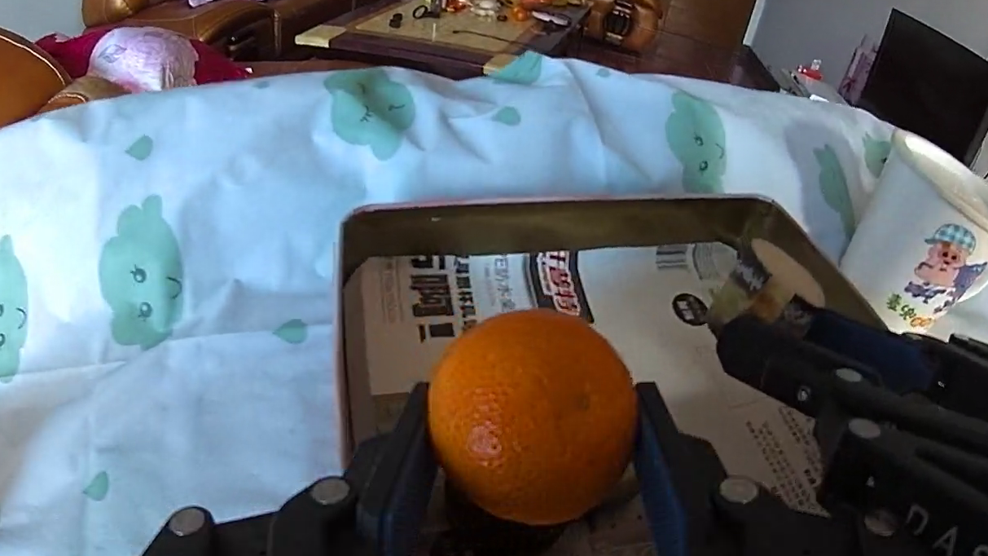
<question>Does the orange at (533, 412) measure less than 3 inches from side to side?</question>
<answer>yes</answer>
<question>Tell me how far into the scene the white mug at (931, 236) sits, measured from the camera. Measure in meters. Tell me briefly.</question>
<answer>In this image, the depth of the white mug at (931, 236) is roughly 0.197 meters.</answer>
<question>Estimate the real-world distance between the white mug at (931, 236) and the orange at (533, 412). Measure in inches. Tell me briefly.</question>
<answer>The straight-line distance between the white mug at (931, 236) and the orange at (533, 412) is 9.3 inches.</answer>
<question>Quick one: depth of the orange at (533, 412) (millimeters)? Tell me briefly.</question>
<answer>In camera coordinates, the orange at (533, 412) has a depth of 89 millimeters.</answer>
